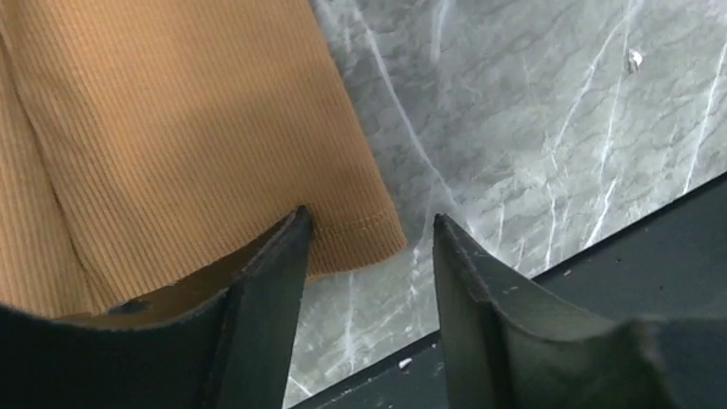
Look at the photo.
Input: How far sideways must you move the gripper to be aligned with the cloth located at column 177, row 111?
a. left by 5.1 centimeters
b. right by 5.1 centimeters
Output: a. left by 5.1 centimeters
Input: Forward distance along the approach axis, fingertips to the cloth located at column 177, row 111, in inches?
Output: 0.4 inches
